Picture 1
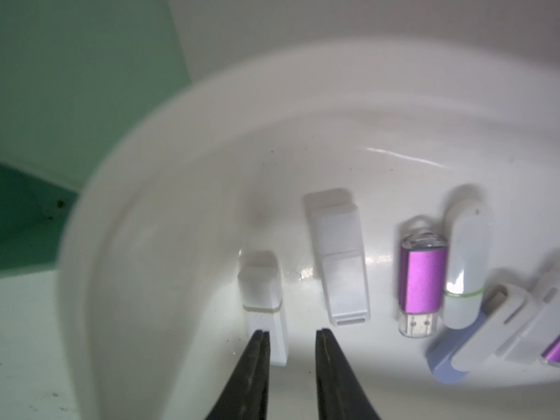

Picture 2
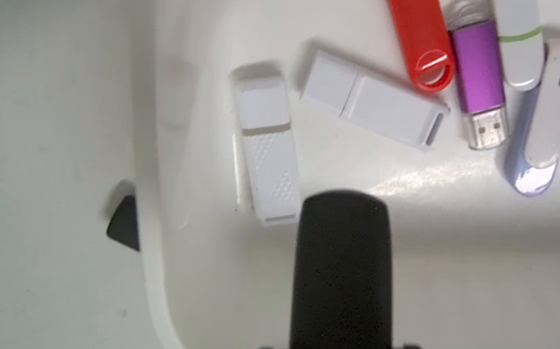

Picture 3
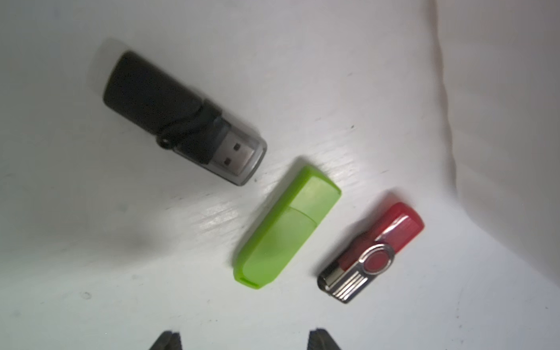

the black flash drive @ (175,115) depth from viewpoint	0.084 m.
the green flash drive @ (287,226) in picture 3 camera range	0.111 m.
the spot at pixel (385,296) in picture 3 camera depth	0.158 m.
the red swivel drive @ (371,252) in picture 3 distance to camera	0.128 m.
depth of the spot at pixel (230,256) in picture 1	0.114 m.
